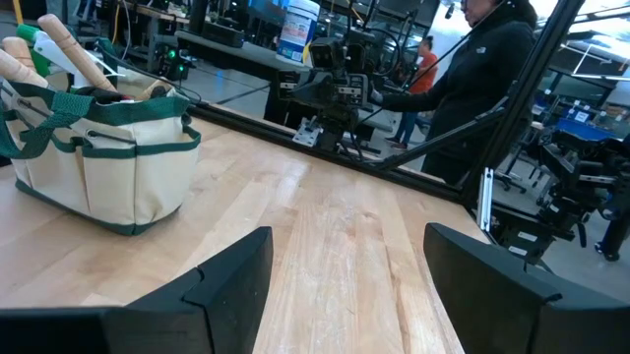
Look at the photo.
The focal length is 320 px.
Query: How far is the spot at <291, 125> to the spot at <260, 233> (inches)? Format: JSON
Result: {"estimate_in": 40}
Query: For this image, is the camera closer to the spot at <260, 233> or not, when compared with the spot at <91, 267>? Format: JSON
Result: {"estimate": true}
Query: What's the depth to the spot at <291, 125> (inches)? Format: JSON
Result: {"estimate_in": 43}
